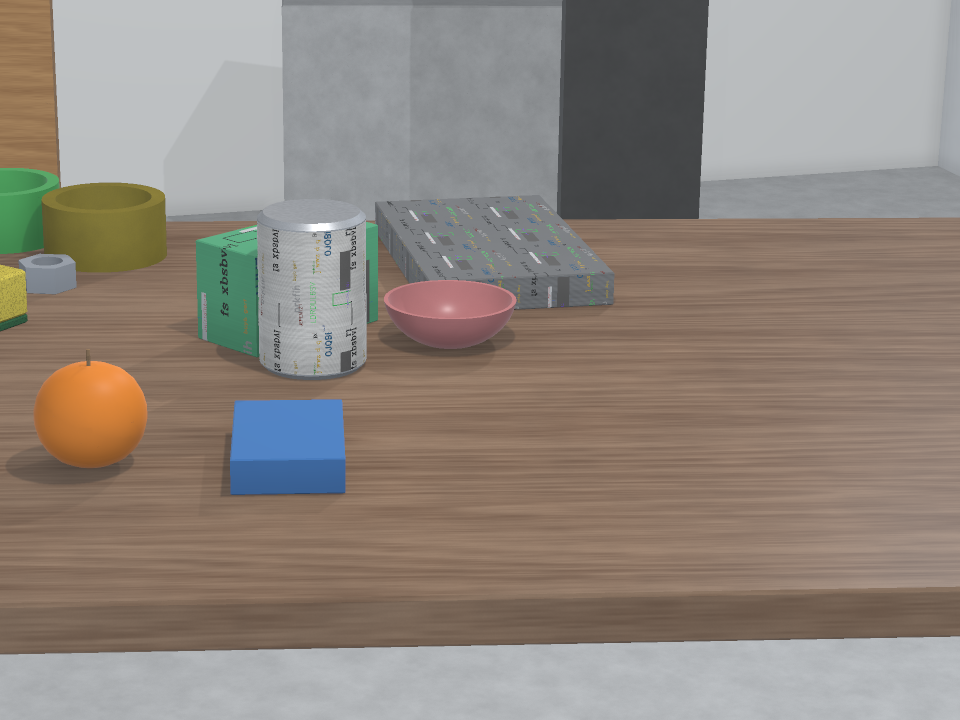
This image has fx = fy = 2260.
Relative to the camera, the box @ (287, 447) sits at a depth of 1.35 m.
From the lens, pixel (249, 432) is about 1.38 m away.
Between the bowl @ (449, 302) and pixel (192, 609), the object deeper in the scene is the bowl @ (449, 302).
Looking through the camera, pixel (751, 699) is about 3.07 m away.
